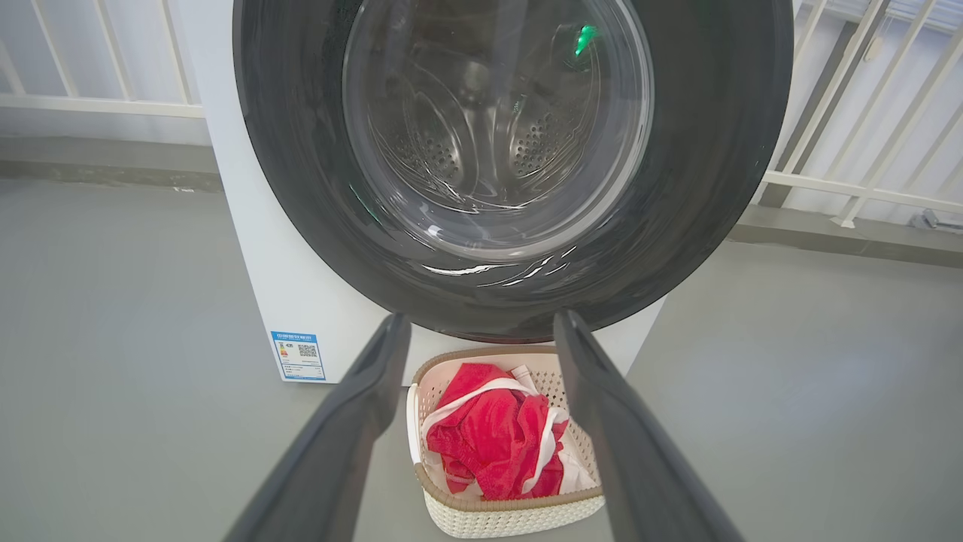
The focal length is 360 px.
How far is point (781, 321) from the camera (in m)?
1.01
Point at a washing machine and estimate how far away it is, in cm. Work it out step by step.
Position in the image: (610, 134)
Edge pixels: (225, 191), (753, 191)
Size in pixels = 753 − 225 = 528 px
Real size ≈ 59.4 cm
Distance = focal length × real size ÷ size in pixels = 360 × 59.4 ÷ 528 = 40.5 cm
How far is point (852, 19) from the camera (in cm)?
108.7
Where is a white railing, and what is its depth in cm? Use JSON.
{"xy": [861, 189], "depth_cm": 131.8}
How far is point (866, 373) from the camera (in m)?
0.90
